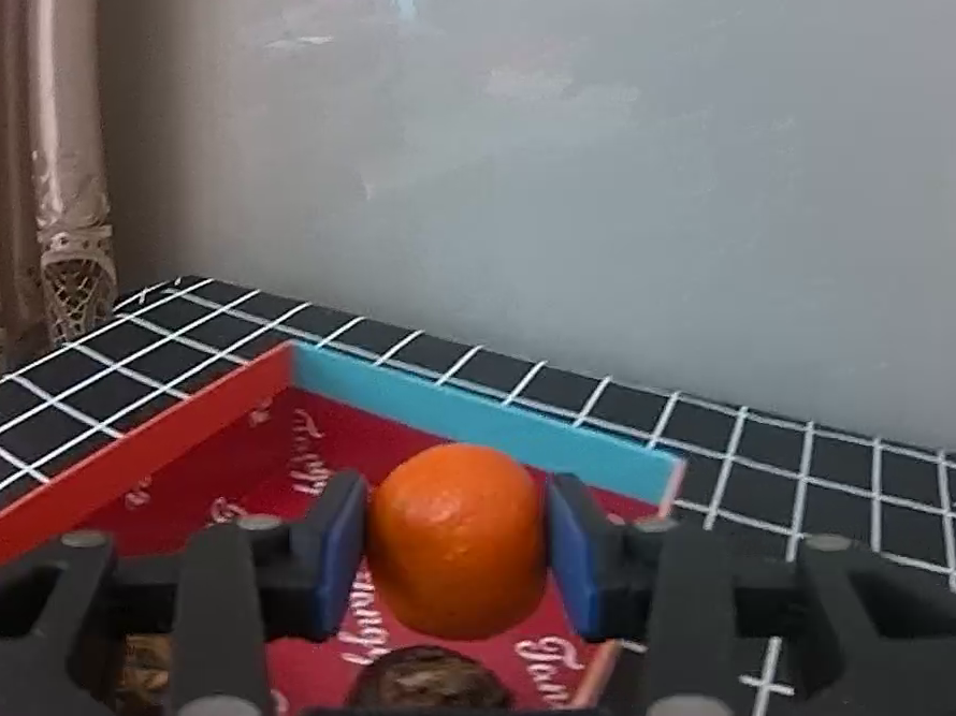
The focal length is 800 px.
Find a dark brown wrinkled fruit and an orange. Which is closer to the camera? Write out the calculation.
Dark brown wrinkled fruit: pixel (414, 677), depth: about 20.8 cm
Orange: pixel (455, 517), depth: about 11.3 cm
Compare the depths: 11.3 < 20.8
Closer to the camera: orange
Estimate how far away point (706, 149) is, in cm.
43.5
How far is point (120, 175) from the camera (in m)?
0.631
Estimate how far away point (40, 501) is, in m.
0.223
